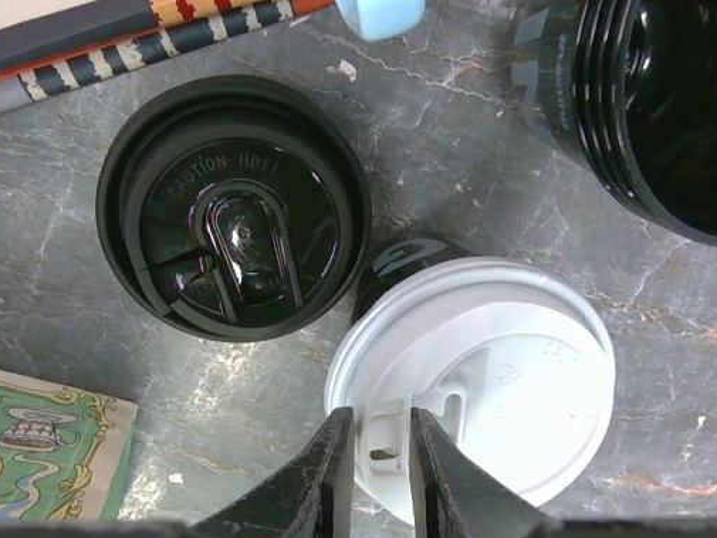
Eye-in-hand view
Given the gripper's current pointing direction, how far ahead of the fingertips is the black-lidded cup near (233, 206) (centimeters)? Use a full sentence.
Moving straight along its axis, the tool tip reaches the level of the black-lidded cup near (233, 206) after 6.3 centimeters.

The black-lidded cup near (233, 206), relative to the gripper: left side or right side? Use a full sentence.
The black-lidded cup near (233, 206) is positioned to the gripper's left.

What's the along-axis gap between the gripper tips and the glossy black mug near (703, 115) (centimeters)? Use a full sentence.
Moving straight along its axis, the tool tip reaches the level of the glossy black mug near (703, 115) after 9.7 centimeters.

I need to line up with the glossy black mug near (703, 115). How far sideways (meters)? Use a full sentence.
The left-right offset of the glossy black mug near (703, 115) with respect to the end effector is 0.109 meters right.

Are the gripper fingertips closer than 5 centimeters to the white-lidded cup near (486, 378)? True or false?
true

